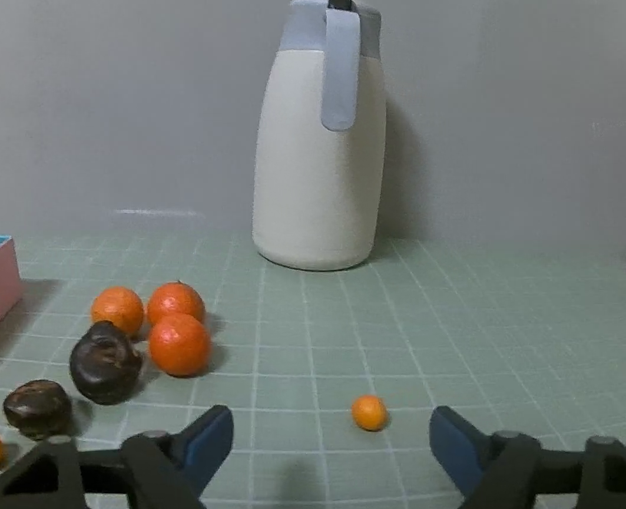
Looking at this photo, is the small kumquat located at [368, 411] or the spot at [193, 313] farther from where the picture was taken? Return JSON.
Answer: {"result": "spot at [193, 313]"}
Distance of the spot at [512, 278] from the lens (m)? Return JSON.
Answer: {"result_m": 0.456}
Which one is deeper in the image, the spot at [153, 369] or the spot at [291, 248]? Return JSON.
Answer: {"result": "spot at [291, 248]"}
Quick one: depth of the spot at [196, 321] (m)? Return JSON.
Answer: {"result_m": 0.266}
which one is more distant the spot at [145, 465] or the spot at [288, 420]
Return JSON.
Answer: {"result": "spot at [288, 420]"}
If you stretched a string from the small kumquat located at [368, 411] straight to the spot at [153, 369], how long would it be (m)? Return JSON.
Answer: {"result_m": 0.141}
